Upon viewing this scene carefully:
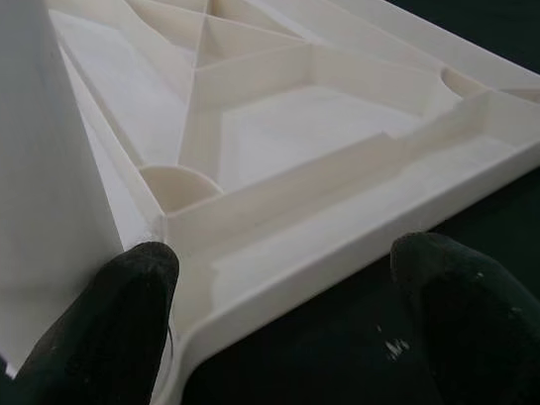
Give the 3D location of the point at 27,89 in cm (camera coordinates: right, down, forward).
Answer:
(-3.7, -1.7, 6.0)

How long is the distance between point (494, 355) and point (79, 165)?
0.080 meters

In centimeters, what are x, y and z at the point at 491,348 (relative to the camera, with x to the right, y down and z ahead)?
(3.8, 2.5, 6.9)

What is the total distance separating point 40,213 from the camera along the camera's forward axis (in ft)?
0.223

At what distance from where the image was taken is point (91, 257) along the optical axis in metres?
0.081

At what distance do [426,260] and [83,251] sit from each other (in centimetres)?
7.2

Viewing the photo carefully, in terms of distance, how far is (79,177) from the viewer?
75 mm

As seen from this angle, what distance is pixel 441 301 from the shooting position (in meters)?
0.081

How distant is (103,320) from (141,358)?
14mm

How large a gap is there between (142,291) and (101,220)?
0.020 meters

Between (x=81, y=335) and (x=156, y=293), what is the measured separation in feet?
0.063

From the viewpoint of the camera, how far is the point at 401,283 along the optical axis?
0.324 feet

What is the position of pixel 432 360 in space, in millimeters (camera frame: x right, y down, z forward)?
(33, 32, 82)

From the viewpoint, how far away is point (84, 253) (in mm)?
79

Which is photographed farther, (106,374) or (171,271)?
(171,271)

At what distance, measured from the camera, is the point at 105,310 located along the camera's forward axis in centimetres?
6.6

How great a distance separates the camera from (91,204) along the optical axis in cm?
8.0

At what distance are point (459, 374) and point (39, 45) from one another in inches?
3.58

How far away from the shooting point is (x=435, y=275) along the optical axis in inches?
3.29
